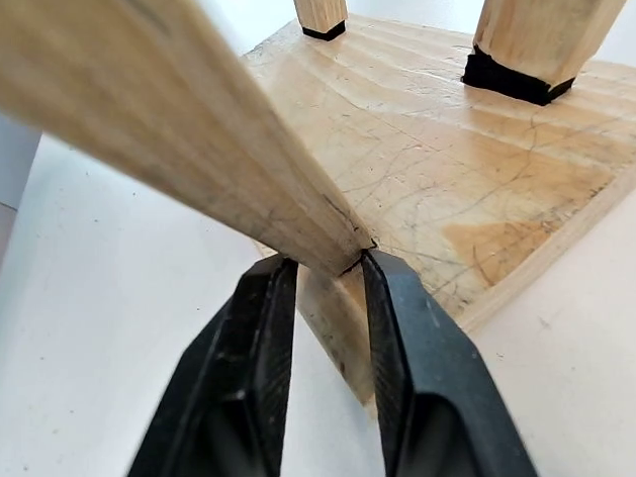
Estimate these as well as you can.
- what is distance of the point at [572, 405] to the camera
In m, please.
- around 0.086 m
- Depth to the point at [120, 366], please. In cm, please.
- around 15.4 cm
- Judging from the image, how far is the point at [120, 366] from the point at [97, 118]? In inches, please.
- around 6.0 in
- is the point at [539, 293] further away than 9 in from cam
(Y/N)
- N
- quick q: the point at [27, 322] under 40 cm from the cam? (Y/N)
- Y
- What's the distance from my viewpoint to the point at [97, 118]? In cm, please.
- around 4.4 cm
